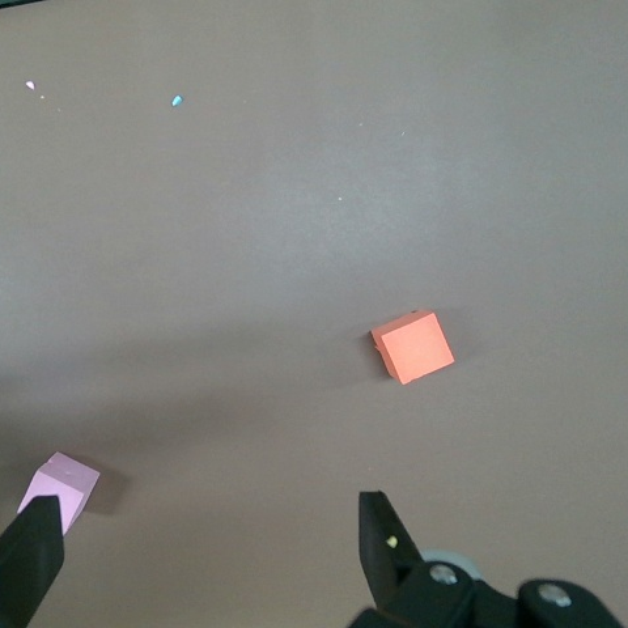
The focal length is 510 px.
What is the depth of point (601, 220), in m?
0.573
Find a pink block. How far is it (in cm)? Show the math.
Pixel: (66, 478)
Opposite edges: (32, 479), (84, 504)
Size in pixels = √((84 - 32)² + (504 - 479)²) = 58 px
True size ≈ 6.6 cm
Distance = focal length × true size / size in pixels = 510 × 6.6 / 58 = 58.0 cm
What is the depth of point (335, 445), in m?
0.619
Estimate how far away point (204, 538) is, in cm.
64.2
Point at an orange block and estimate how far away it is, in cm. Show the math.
Pixel: (412, 346)
Opposite edges: (383, 359), (443, 333)
Size in pixels = √((443 - 383)² + (359 - 333)²) = 65 px
True size ≈ 6.9 cm
Distance = focal length × true size / size in pixels = 510 × 6.9 / 65 = 54.1 cm
